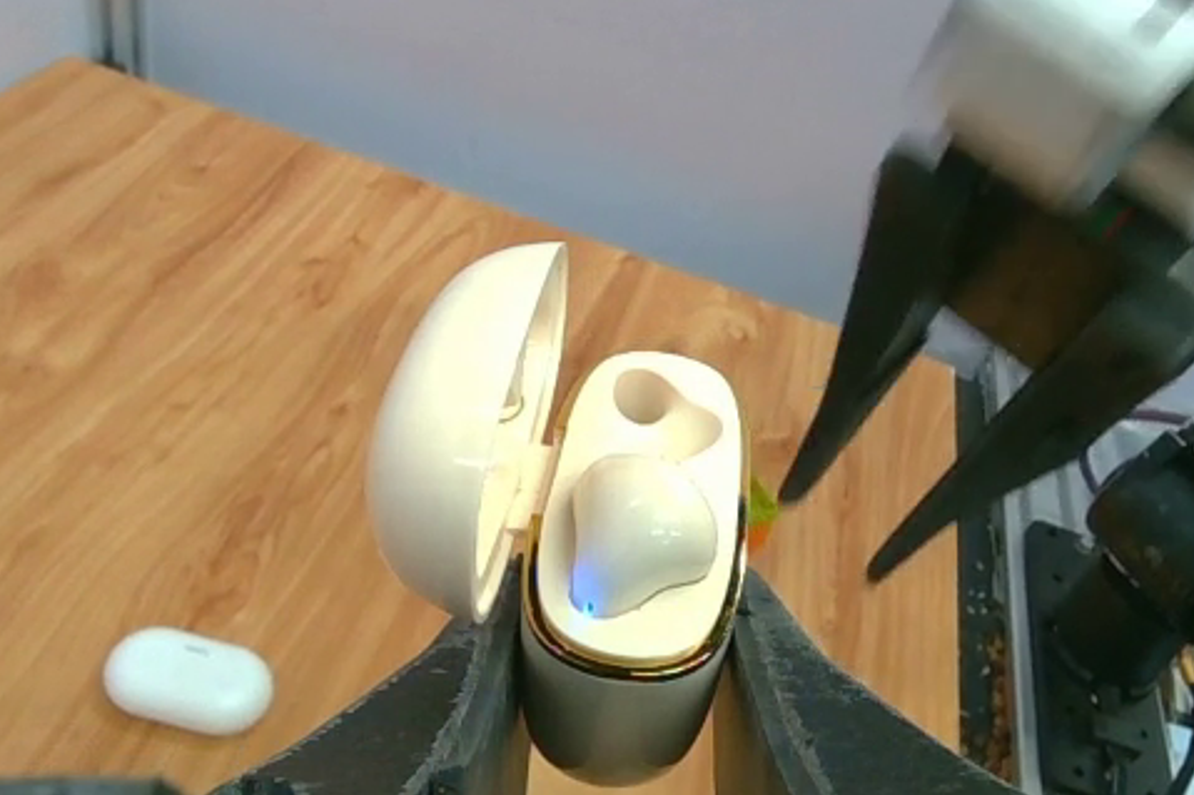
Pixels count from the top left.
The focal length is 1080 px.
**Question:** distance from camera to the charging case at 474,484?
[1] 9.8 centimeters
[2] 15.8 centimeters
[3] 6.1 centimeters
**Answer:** [1]

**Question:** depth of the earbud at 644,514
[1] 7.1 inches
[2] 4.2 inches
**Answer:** [2]

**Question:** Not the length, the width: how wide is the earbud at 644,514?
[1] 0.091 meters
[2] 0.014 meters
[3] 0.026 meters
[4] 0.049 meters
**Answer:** [2]

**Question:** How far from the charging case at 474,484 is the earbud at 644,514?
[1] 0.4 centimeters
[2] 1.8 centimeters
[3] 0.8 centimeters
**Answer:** [2]

